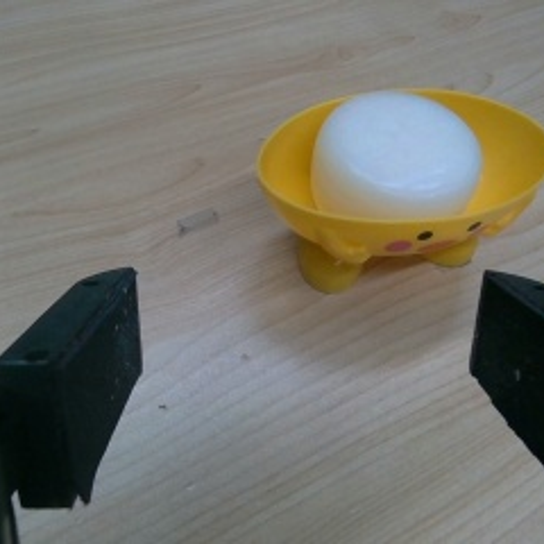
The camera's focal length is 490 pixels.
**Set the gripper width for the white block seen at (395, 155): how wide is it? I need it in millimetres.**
65 millimetres

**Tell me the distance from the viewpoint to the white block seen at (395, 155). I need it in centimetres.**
18.4 centimetres

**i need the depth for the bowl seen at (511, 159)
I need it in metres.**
0.214 metres

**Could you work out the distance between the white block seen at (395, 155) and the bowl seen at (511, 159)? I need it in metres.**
0.067 metres

